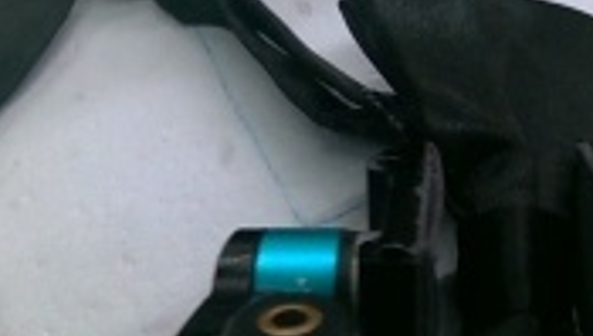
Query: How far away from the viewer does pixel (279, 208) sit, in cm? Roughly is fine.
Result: approximately 12 cm
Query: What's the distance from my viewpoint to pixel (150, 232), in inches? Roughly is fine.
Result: approximately 5 in
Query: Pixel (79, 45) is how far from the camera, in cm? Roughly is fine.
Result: approximately 15 cm
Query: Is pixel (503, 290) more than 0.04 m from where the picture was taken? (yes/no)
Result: yes
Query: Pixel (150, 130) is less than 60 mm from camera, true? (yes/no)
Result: no
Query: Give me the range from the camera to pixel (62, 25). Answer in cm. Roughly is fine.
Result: approximately 15 cm
